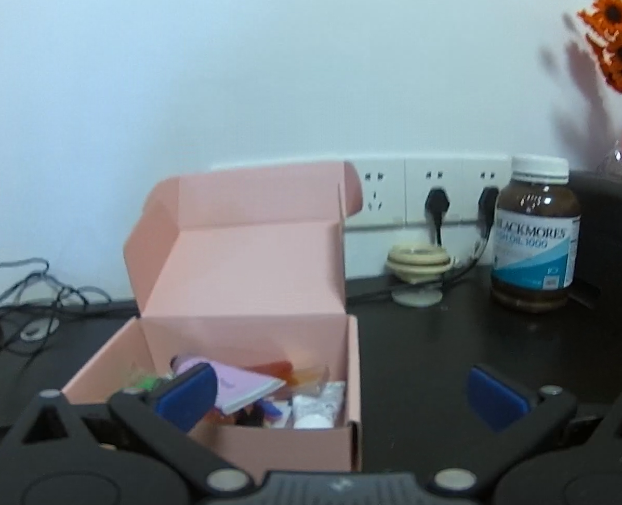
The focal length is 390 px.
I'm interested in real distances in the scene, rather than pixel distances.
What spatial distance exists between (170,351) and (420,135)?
40.9 centimetres

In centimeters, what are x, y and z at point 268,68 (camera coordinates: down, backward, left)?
(-24.0, -46.1, 5.8)

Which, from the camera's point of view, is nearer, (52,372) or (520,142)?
(52,372)

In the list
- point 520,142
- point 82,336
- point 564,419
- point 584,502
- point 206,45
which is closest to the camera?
point 584,502

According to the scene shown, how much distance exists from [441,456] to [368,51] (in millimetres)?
475

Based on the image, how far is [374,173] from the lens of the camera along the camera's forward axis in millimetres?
496

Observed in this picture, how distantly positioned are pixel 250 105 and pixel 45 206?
33.6 cm

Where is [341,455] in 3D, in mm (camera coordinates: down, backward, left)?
(96, -163, -13)

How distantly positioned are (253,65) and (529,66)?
1.348ft

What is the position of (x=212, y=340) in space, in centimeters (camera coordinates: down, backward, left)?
(6.7, -28.4, 7.6)

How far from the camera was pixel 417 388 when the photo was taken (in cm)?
27.1

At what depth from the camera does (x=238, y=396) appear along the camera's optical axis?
18.7cm

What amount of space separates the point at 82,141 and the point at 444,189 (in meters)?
0.509

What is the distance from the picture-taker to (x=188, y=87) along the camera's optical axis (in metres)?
0.458

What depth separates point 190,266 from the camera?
12.88 inches

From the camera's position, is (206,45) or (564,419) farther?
(206,45)

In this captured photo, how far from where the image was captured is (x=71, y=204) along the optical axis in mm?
476

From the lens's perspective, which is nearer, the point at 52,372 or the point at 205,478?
the point at 205,478

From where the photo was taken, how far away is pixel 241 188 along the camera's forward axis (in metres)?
0.367

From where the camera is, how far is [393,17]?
45.3 centimetres

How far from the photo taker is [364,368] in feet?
1.002

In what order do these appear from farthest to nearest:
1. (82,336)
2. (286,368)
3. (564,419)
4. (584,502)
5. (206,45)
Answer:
(206,45) > (82,336) > (286,368) > (564,419) > (584,502)

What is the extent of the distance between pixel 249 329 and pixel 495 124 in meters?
0.453
